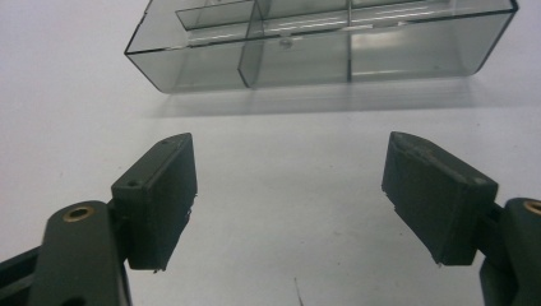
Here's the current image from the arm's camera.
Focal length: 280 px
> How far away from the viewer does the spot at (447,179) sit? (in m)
0.071 m.
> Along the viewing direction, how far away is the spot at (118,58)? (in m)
0.230 m.
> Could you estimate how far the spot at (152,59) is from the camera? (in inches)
6.0 in.
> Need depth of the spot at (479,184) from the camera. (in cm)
6.5 cm.
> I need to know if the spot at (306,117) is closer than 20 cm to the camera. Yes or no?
Yes.
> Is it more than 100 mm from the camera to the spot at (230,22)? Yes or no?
Yes.
